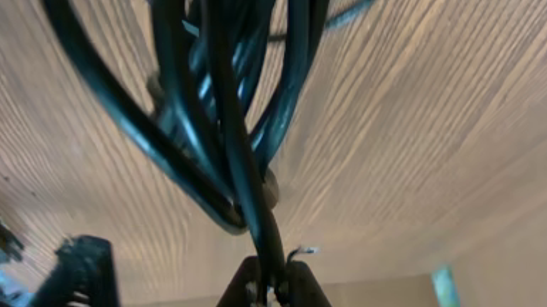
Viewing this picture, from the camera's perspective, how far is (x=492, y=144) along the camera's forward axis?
1.568 ft

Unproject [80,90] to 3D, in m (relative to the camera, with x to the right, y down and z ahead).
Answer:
(-0.136, -0.045, 0.325)

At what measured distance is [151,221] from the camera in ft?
1.830

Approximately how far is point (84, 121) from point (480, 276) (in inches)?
32.09

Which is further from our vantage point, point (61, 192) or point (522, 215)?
point (522, 215)

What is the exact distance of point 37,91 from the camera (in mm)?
321

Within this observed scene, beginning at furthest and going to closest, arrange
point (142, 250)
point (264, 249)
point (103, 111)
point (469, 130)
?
point (142, 250) → point (469, 130) → point (103, 111) → point (264, 249)

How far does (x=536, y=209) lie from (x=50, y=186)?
67.7 centimetres

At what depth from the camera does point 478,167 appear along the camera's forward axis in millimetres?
525

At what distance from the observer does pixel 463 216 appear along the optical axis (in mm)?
689

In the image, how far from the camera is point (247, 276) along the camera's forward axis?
8.4cm

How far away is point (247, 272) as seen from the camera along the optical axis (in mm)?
86

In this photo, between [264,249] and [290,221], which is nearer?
[264,249]

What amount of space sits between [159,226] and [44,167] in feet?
0.635

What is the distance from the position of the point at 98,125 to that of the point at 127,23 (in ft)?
0.397

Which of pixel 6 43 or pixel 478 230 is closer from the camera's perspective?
pixel 6 43

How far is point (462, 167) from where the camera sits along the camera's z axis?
518mm

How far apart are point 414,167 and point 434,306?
26.20 inches

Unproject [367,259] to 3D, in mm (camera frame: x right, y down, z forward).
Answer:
(170, 191, 853)

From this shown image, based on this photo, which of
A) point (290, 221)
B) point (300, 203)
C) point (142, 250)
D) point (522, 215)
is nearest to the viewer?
point (300, 203)

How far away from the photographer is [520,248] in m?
0.788

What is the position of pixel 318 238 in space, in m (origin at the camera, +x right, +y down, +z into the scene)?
(0.068, 0.125, 0.698)

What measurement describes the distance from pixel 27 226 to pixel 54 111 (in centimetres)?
24.5
